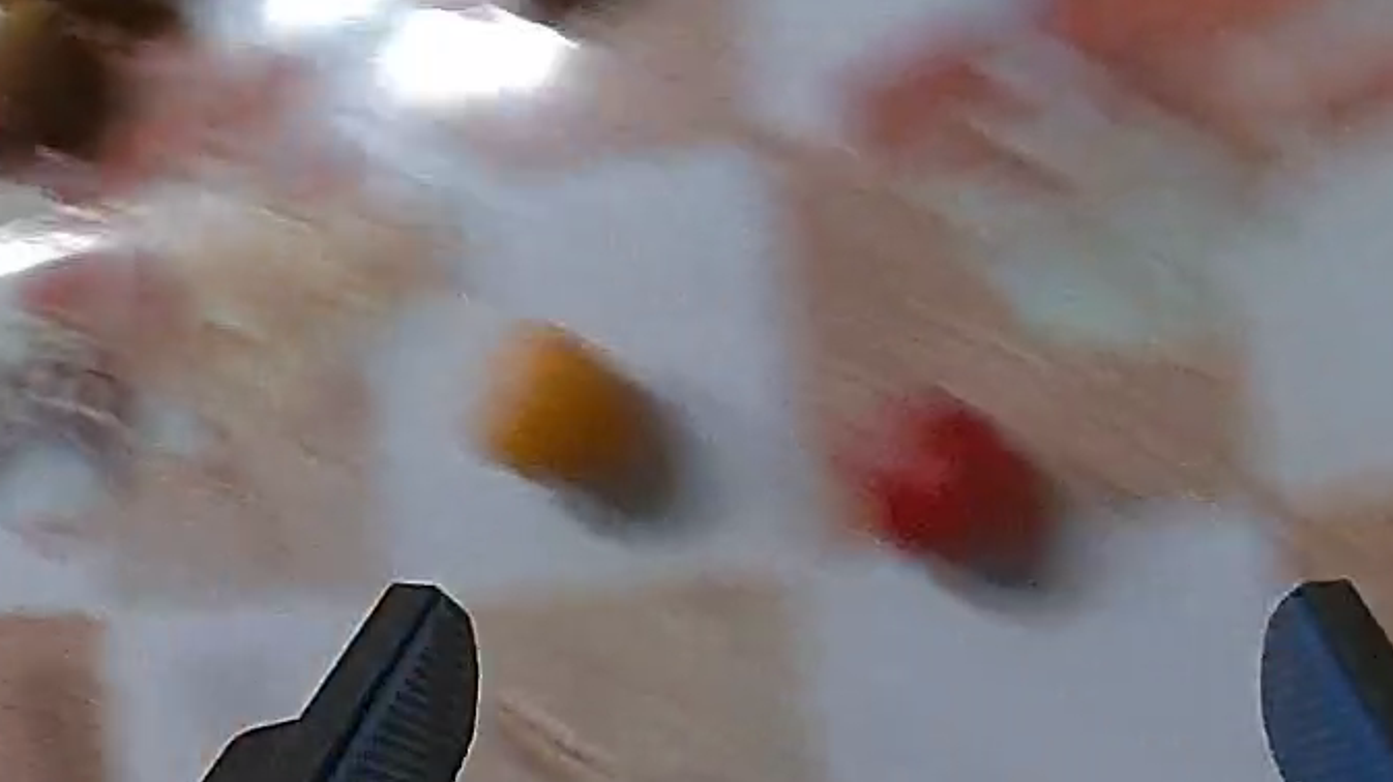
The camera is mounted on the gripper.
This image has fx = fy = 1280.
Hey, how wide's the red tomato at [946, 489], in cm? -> 2.0 centimetres.
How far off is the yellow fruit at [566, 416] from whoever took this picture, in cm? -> 17.2 centimetres.
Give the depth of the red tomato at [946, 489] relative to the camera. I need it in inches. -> 6.3 inches.
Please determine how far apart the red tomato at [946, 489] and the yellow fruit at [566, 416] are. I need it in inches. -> 2.1 inches.
